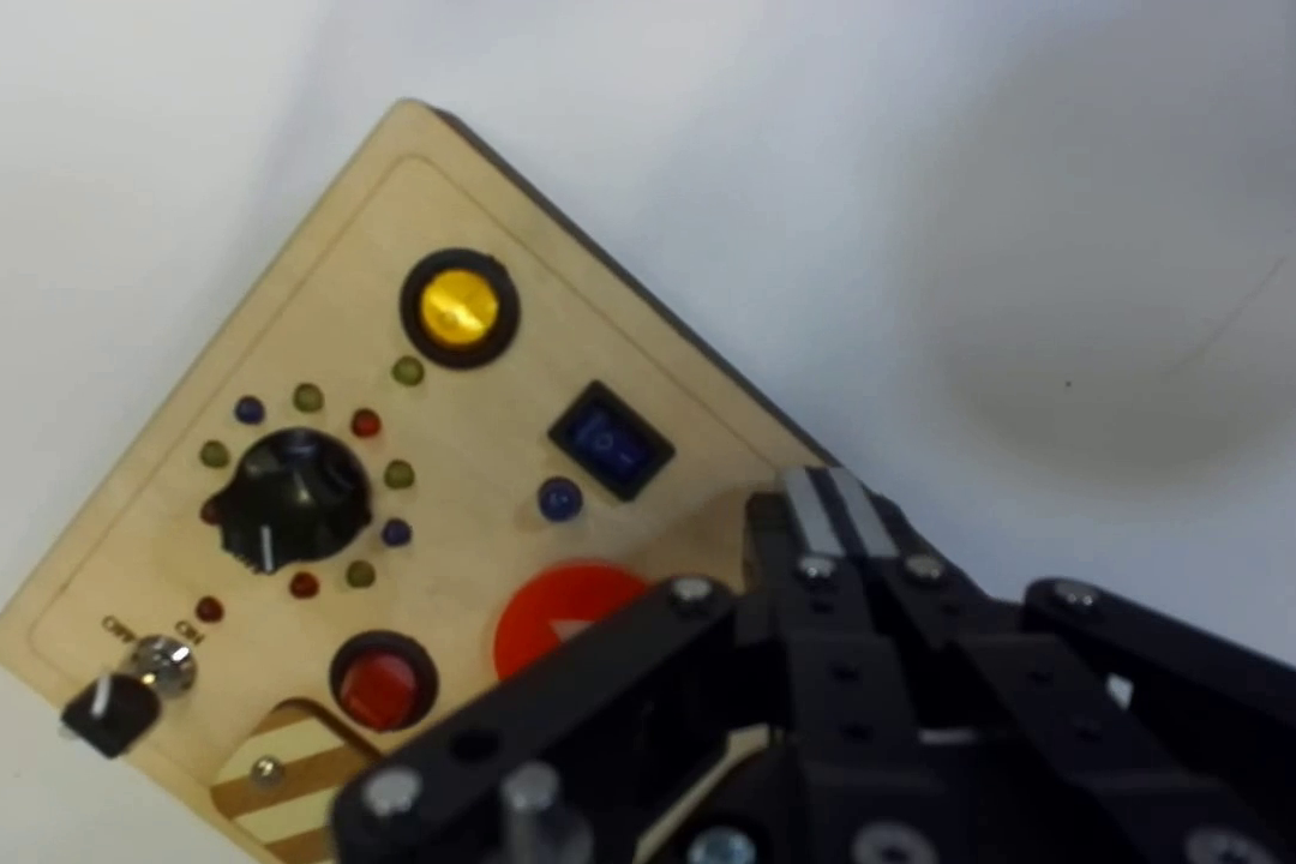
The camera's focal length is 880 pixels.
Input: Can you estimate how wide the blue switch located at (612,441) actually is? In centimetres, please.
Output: That'd be about 2.1 centimetres.
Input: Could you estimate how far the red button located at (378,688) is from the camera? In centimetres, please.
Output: I'd say 17.6 centimetres.
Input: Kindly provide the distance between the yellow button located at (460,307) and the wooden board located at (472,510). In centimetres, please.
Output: It comes to 4.0 centimetres.
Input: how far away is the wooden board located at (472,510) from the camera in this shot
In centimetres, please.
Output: It's roughly 17.3 centimetres from the lens.
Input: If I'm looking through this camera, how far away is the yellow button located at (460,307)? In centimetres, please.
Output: Roughly 16.3 centimetres from the viewpoint.
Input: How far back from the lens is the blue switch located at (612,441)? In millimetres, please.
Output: That's 168 millimetres.
